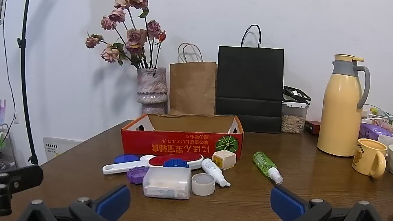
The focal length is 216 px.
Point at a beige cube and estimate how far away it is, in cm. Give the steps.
Location: (224, 159)
Opposite edges: (217, 151), (233, 167)
Size in pixels = √((233 - 217)² + (167 - 151)²) = 23 px
Real size ≈ 5.3 cm
Distance = focal length × real size / size in pixels = 216 × 5.3 / 23 = 49.8 cm
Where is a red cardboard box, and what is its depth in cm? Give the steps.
Location: (182, 145)
Opposite edges: (121, 133), (243, 137)
Size in pixels = √((243 - 121)² + (137 - 133)²) = 122 px
Real size ≈ 33.0 cm
Distance = focal length × real size / size in pixels = 216 × 33.0 / 122 = 58.4 cm
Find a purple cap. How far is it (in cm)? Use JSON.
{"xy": [137, 175], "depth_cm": 42.4}
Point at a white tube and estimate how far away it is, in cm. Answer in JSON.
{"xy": [215, 172], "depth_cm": 43.9}
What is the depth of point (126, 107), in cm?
103.2
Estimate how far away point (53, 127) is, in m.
1.18
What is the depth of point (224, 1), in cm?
80.1
